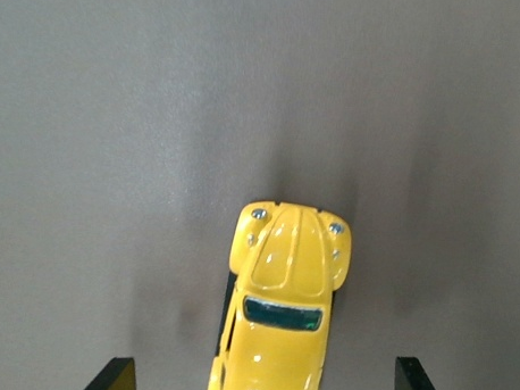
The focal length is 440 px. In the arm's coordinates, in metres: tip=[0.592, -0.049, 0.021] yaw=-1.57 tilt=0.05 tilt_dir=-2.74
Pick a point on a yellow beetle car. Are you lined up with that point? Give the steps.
Yellow beetle car: at (278, 342)
Spot straight below the gripper: (266, 366)
Gap right in the image ~ 0.005 m
Gap up in the image ~ 0.009 m
Image right, in the arm's axes = (cos(yaw), sin(yaw)) = (cos(-1.57), sin(-1.57)) = (0.001, -1.000)
Image up, in the arm's axes = (-sin(yaw), cos(yaw)) = (1.000, 0.001)
Move = gap right * image right + gap up * image up = 0.005 * (0.001, -1.000) + 0.009 * (1.000, 0.001) = (0.009, -0.005) m
Target = tip + move = (0.592, -0.049) + (0.009, -0.005) = (0.601, -0.054) m
Distance to move = sqrt(0.009**2 + (-0.005)**2) = 0.010 m
Lined up (within 0.02 m)? 0.010 < 0.02, so yes
